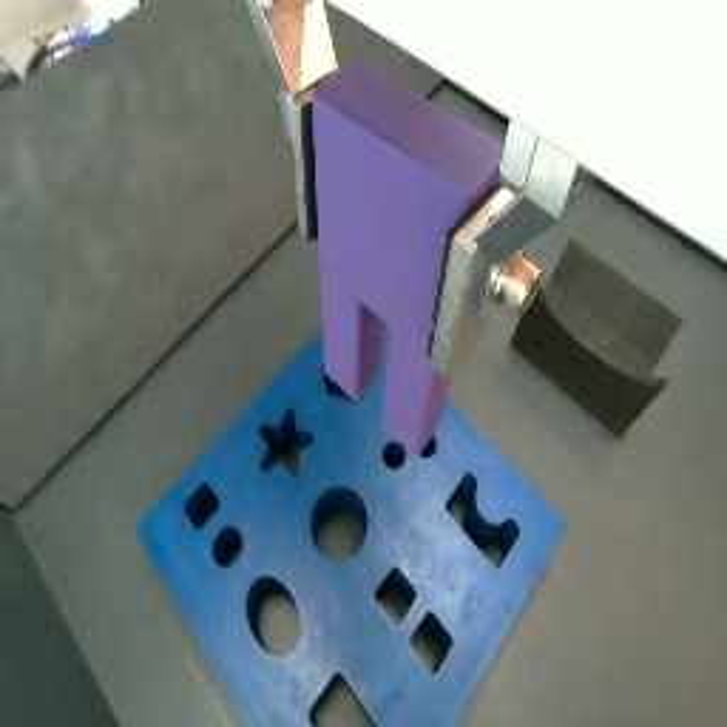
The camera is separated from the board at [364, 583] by 31 cm.
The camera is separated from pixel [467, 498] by 37 cm.
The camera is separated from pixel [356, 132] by 13 cm.
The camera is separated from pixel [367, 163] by 13 cm.
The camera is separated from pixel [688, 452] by 40 cm.
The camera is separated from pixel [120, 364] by 42 cm.
